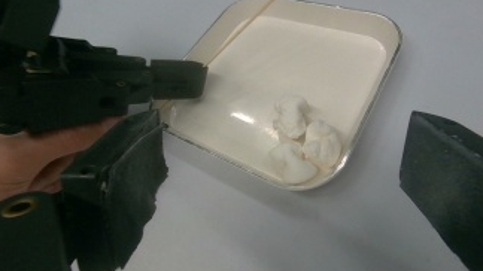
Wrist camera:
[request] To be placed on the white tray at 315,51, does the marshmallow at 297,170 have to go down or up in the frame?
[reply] up
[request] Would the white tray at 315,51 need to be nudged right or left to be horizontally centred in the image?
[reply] left
